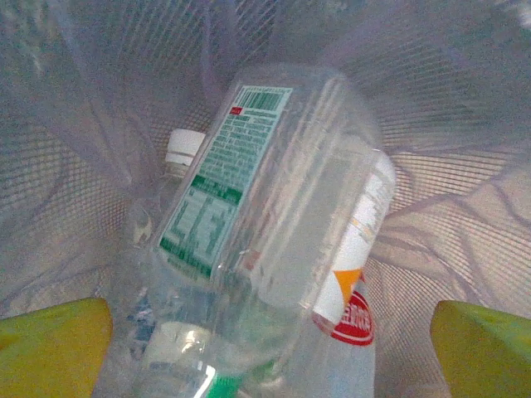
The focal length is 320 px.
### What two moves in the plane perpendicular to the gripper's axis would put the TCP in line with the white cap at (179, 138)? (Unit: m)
0.048 m left, then 0.023 m up

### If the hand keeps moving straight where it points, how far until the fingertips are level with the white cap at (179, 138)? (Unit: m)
Approx. 0.098 m

